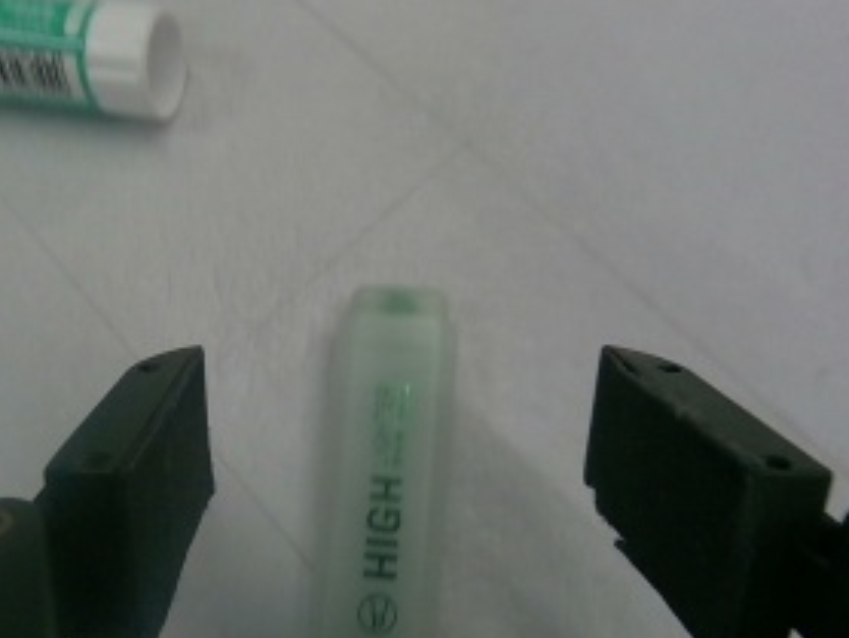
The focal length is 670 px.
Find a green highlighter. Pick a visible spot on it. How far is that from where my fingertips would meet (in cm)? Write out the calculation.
Where the fingertips would meet: at (392, 407), depth ≈ 11.2 cm
Green highlighter: at (392, 346), depth ≈ 13.2 cm
Ahead = object depth − fingertip depth = 13.2 − 11.2 = 2.0 cm
Right of the fingertips ≈ 0.2 cm
Down from the fingertips ≈ -1.1 cm
Straight-line distance = √(ahead² + right² + down²) = √(2.0² + 0.2² + (-1.1)²) = 2.3 cm
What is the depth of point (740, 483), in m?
0.069
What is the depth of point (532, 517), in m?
0.136
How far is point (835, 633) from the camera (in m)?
0.064
